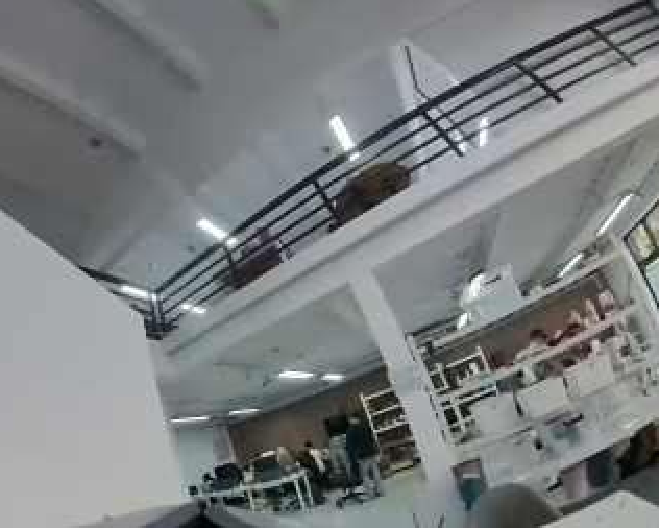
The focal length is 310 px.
Input: Of the surface at (349, 259) and the surface at (447, 253), which has the smaller depth?
Output: the surface at (349, 259)
Input: Estimate the distance from the camera to the surface at (340, 236).
Output: approximately 9.8 feet
Input: Distance of the surface at (434, 101) from the lens?
Output: approximately 11.2 feet
Input: quick q: the surface at (167, 370) under 7 feet from the cam?
Output: no
